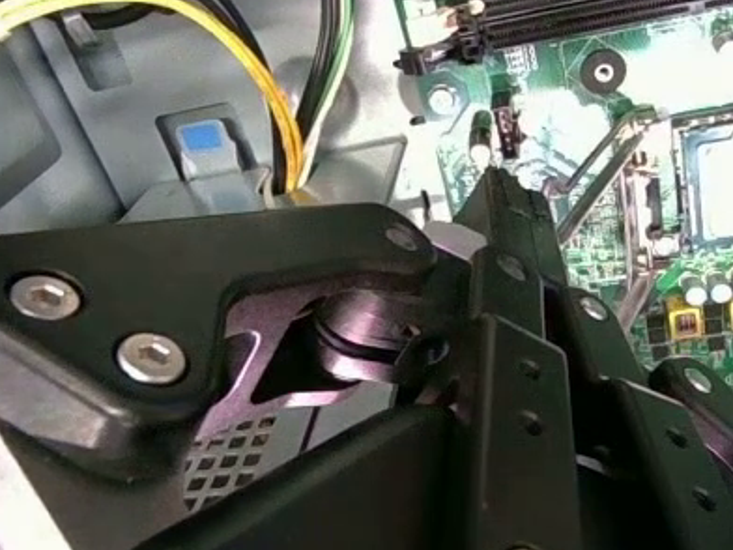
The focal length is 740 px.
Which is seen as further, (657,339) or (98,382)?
(657,339)

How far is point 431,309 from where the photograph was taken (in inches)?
4.48

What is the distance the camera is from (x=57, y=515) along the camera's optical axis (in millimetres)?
69

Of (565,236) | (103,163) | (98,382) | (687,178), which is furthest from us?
(103,163)

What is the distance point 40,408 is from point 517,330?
57 millimetres

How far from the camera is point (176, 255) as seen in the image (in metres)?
0.09

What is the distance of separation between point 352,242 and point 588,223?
0.416 ft

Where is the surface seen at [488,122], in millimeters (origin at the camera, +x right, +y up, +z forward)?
(34, 42, 202)

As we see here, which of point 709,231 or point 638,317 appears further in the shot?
point 638,317

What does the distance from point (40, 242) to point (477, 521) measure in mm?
54

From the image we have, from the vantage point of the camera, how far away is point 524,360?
3.67 inches

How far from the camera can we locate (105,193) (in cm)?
24.9

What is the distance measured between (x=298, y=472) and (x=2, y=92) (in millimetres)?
178

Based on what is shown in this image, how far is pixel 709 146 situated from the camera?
18.9 cm

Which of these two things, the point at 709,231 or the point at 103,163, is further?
the point at 103,163

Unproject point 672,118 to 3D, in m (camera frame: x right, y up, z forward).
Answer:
(0.082, 0.042, 0.191)

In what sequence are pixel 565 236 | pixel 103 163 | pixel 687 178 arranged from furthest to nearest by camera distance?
pixel 103 163, pixel 565 236, pixel 687 178

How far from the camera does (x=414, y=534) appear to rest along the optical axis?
0.07 meters

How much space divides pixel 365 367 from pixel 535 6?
0.366 feet

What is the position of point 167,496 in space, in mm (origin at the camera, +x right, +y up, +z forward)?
(-19, -22, 75)

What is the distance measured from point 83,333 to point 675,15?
6.22 inches

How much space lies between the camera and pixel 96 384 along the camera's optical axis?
2.75 inches

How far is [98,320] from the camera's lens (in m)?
0.08
